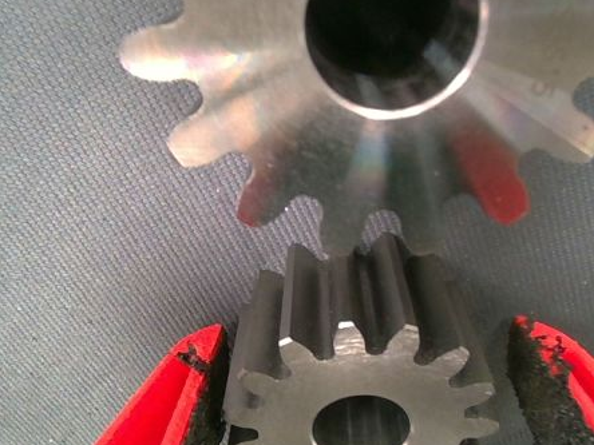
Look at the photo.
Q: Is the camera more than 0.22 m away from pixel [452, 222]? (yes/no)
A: no
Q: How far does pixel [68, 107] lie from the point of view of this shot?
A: 0.080 m
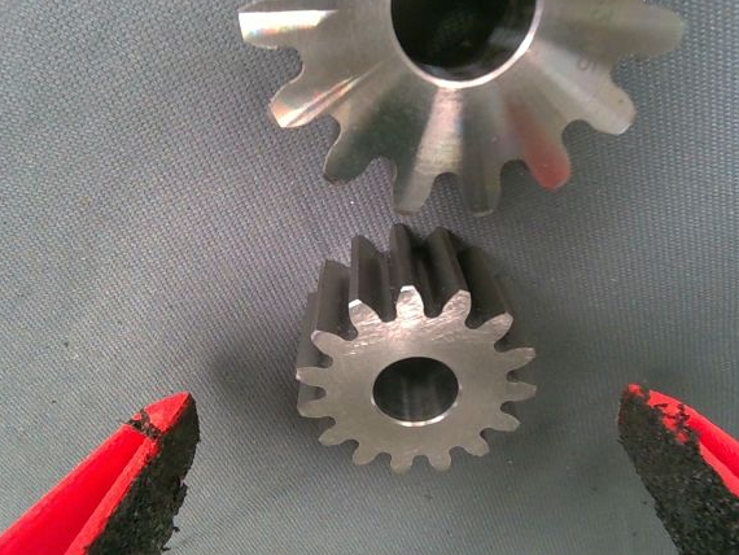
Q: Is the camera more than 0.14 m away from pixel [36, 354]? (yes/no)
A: no
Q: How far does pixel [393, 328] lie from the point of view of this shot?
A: 0.082 m
